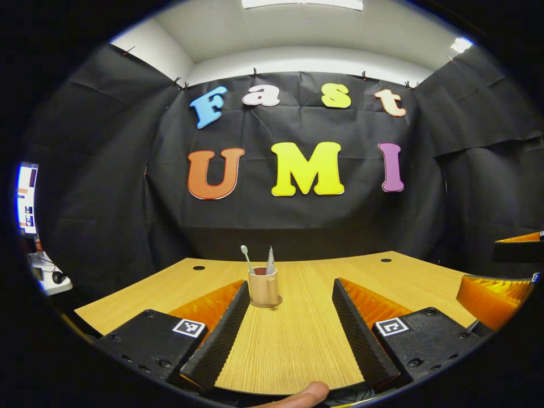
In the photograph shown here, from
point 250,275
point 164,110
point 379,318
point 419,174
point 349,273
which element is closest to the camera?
point 379,318

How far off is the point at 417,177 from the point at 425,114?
518 millimetres

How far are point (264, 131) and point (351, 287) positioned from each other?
2.944 ft

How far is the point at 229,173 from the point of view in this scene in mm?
835

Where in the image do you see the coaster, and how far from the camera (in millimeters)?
(266,306), 383 millimeters

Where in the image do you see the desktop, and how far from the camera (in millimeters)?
(415,283), 377 millimeters

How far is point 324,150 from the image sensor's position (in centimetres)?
82.5

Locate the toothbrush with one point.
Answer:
[245,258]

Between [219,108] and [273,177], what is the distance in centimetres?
59.7

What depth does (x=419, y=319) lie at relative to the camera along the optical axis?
0.167 ft

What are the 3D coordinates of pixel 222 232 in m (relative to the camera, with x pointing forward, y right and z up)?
(0.798, -0.226, -0.143)

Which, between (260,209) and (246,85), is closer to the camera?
(260,209)

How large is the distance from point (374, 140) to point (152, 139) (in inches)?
48.62

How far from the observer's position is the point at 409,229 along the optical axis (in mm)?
735

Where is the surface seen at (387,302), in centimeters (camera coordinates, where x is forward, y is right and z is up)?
(8.6, 7.5, -7.6)

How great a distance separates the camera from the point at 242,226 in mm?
799

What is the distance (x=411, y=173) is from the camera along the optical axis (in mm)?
757

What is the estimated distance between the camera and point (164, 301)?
14.04 inches

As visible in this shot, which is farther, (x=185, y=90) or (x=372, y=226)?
(x=185, y=90)

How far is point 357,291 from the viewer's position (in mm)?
112
